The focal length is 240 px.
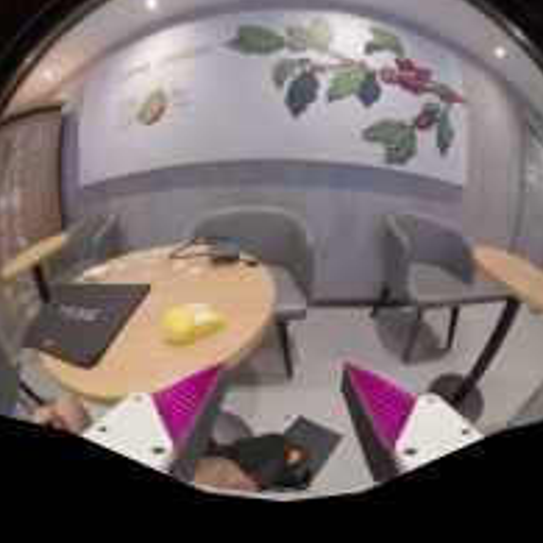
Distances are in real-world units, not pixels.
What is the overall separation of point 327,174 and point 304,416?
53.44 inches

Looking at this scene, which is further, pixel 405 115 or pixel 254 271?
pixel 405 115

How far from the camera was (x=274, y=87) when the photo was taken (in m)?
1.124

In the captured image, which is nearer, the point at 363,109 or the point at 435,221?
the point at 363,109

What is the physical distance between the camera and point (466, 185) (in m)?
1.277

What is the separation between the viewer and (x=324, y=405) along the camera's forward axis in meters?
1.059

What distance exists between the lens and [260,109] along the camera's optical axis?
1.201 metres

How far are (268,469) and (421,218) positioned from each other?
1.581m

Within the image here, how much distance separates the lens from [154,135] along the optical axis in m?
1.278

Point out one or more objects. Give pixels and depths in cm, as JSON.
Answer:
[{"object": "mouse", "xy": [190, 321], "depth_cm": 32.9}, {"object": "grey chair", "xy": [260, 243], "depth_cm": 136.0}, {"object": "round counter", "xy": [140, 282], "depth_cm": 49.5}]

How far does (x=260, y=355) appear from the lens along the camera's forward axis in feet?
4.575

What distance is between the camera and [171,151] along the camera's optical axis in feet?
4.381

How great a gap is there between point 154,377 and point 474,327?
2192 millimetres

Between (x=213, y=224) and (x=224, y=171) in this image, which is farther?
(x=224, y=171)

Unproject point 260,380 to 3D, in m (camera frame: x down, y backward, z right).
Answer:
(0.583, -1.223, -0.065)

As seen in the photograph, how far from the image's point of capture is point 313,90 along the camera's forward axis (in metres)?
1.116

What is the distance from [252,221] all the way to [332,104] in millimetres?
859

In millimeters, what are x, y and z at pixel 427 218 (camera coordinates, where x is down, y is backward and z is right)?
(-361, -1344, 1021)
